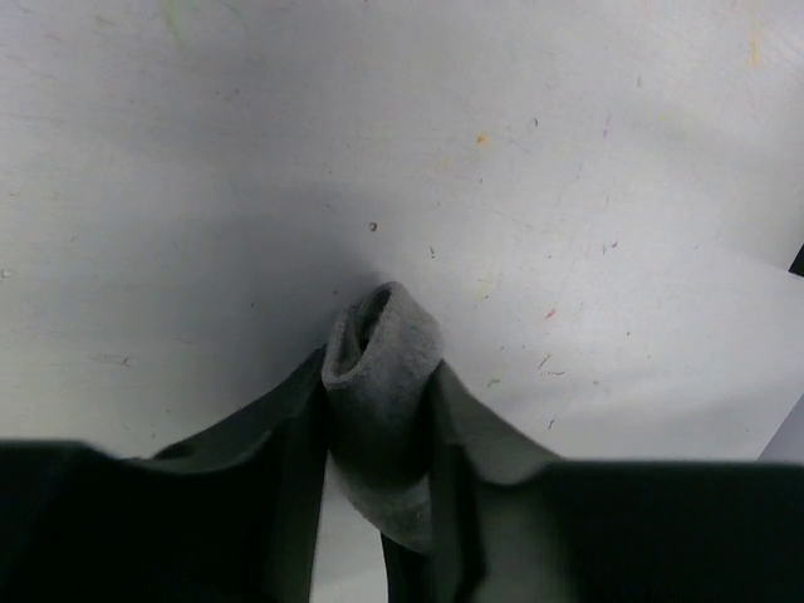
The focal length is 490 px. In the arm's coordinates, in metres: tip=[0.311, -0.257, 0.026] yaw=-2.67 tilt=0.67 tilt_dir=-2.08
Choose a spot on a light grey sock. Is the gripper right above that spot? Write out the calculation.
Light grey sock: at (386, 344)
Where the gripper would land: (354, 336)
Error right in the image: about -0.007 m (as if seen from straight overhead; perspective puts the point's pixel right of the landing spot)
Error up in the image: about 0.018 m
Image right, in the arm's axes = (cos(yaw), sin(yaw)) = (cos(-2.67), sin(-2.67)) = (-0.891, -0.454)
Image up, in the arm's axes = (-sin(yaw), cos(yaw)) = (0.454, -0.891)
Move = error right * image right + error up * image up = -0.007 * (-0.891, -0.454) + 0.018 * (0.454, -0.891) = (0.014, -0.013) m
New position = tip + move = (0.311, -0.257) + (0.014, -0.013) = (0.325, -0.270) m
Length of the move = sqrt(0.014^2 + (-0.013)^2) = 0.019 m
Lined up (within 0.02 m)? 0.019 < 0.02, so yes
